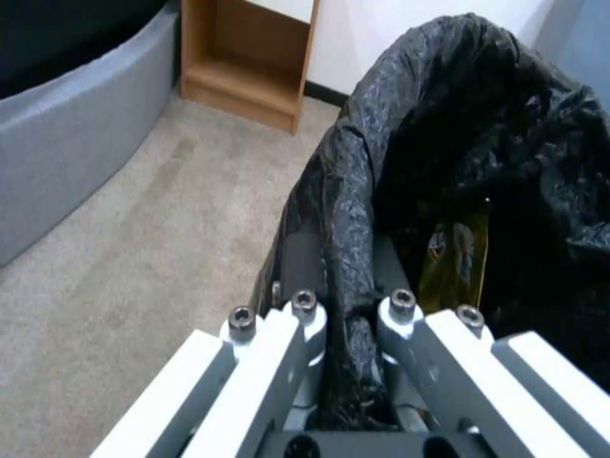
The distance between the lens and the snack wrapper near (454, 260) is 0.217 m.
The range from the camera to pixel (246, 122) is 1.050 m.
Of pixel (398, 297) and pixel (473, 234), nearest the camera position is pixel (398, 297).
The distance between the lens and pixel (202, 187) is 0.781 m.
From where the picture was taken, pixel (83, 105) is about 0.594 m away.
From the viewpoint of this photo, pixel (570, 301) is 0.187 m away.
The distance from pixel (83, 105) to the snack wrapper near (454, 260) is 0.683 m.
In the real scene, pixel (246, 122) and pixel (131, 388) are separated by 0.746 m, point to point.
